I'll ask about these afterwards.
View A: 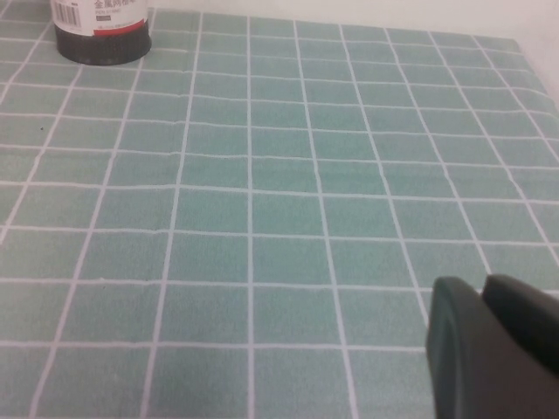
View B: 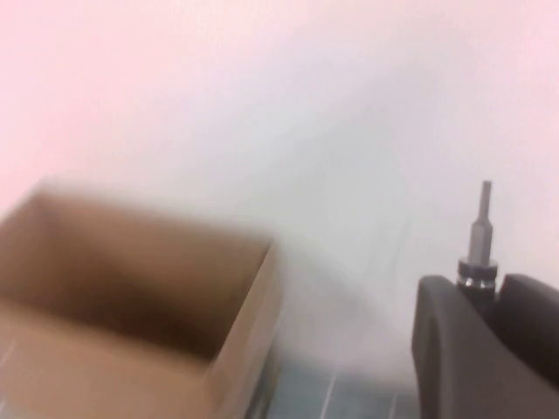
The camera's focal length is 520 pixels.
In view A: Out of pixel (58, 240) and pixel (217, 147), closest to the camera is pixel (58, 240).
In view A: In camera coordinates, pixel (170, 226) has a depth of 34 centimeters.
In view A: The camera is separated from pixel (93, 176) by 37 centimeters.
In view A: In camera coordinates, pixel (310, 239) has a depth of 35 centimeters.
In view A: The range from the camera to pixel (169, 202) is 36 centimeters.
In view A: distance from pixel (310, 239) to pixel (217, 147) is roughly 12 centimeters
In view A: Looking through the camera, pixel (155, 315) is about 29 centimeters away.
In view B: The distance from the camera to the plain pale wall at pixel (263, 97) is 39 centimeters.
